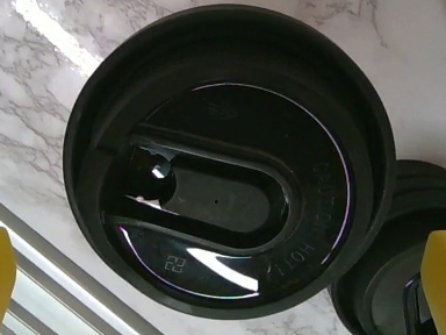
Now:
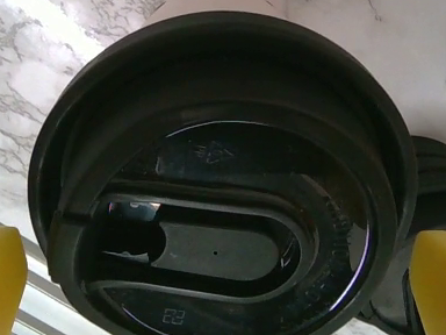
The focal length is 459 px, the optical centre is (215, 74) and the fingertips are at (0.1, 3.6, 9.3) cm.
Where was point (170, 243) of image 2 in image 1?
[179, 188]
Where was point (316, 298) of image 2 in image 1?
[301, 259]
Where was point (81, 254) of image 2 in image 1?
[106, 187]
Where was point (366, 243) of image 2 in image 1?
[347, 209]
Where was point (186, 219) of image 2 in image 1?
[195, 167]
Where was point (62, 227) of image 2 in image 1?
[95, 158]
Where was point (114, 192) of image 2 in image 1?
[138, 134]
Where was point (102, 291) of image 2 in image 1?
[117, 227]
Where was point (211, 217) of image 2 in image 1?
[216, 167]
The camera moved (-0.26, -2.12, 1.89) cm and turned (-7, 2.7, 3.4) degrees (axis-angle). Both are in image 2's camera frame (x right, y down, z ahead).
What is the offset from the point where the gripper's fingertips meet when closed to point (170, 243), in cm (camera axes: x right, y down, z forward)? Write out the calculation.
Match in image 1: (179, 188)
Lens distortion: small
Without the rotation = (179, 188) rotated by (7, -2.7, -3.4) degrees = (163, 133)
Parallax in y = 133 - 243 = -110 px
Pixels from centre = 133 - 74 = 59 px
Depth = (focal length · move down - pixels from centre · move ahead) / parallax = (459 · (-2.12) - 59 · 1.89) / (-110) = (-973.08 - 111.51) / (-110) = -1084.59 / (-110) = 9.9 cm
Right of the camera = (x - centre x) · depth / focal length = (170 - 215) · 9.9 / 459 = -1.0 cm
Down from the camera = (y - centre y) · depth / focal length = (243 - 74) · 9.9 / 459 = 3.6 cm
Offset = (right, down, depth) - fingertips = (-1.0, 3.6, 9.9) - (0.1, 3.6, 9.3) = (-1.1, 0.0, 0.6) cm
Is that point where the fingertips would close? yes
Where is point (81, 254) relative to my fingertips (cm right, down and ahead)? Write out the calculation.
Match in image 1: (106, 187)
Lens distortion: small
Without the rotation = (106, 187) rotated by (7, -2.7, -3.4) degrees = (91, 137)
Parallax in y = 137 - 254 = -117 px
Pixels from centre = 137 - 74 = 63 px
Depth = (focal length · move down - pixels from centre · move ahead) / parallax = (459 · (-2.12) - 63 · 1.89) / (-117) = (-973.08 - 119.07) / (-117) = -1092.15 / (-117) = 9.3 cm
Right of the camera = (x - centre x) · depth / focal length = (81 - 215) · 9.3 / 459 = -2.7 cm
Down from the camera = (y - centre y) · depth / focal length = (254 - 74) · 9.3 / 459 = 3.6 cm
Offset = (right, down, depth) - fingertips = (-2.7, 3.6, 9.3) - (0.1, 3.6, 9.3) = (-2.8, 0.0, 0.0) cm
Is that point where the fingertips would close? maybe
